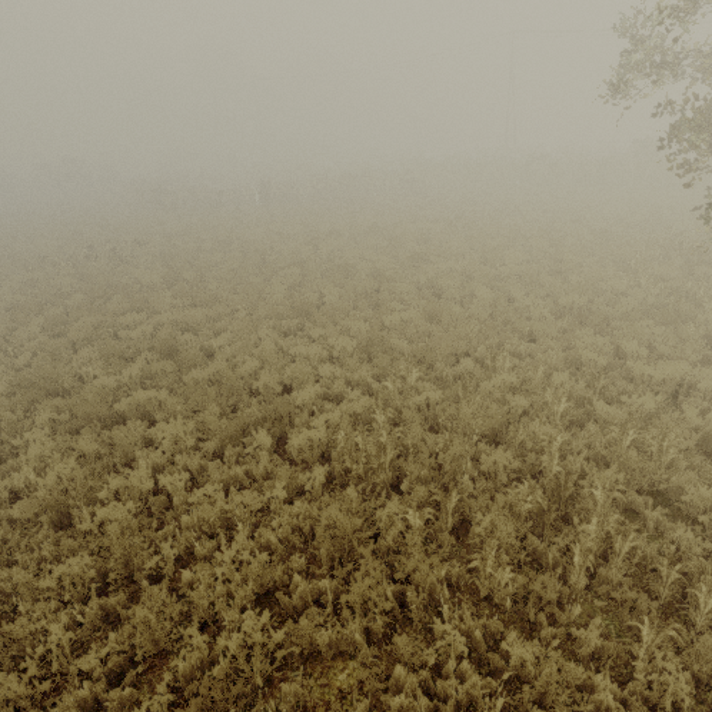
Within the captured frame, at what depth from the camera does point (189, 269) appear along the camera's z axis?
56.1 ft

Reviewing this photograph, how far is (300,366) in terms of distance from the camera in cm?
903

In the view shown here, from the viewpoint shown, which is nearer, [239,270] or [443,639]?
[443,639]

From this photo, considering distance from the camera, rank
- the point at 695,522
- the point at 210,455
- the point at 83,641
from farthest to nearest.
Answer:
1. the point at 210,455
2. the point at 695,522
3. the point at 83,641

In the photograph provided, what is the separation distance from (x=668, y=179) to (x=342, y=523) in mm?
31972

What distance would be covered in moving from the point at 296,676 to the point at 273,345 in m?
7.24

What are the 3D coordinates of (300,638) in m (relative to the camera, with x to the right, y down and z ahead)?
(-0.55, 2.85, 4.63)

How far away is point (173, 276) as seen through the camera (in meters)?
16.1

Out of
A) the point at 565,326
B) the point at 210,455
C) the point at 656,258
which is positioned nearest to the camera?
the point at 210,455

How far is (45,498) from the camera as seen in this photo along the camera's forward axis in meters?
6.41

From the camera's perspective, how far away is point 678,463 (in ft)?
19.7

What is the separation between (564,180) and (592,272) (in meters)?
22.8

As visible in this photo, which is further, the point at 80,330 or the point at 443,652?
the point at 80,330

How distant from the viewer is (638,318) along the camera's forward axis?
10.1 m

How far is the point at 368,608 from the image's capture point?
4839 mm

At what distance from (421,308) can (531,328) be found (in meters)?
2.77

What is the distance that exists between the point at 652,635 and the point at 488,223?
727 inches

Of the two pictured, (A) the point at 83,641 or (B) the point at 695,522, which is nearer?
(A) the point at 83,641

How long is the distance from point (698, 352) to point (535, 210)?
52.1 ft

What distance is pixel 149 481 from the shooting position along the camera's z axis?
683cm

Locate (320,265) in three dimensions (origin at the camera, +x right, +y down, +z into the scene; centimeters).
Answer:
(-129, -345, 1744)

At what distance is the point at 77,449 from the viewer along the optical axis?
7546 millimetres

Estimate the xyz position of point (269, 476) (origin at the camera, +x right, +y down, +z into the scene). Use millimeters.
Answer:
(-1305, 1839, 7037)
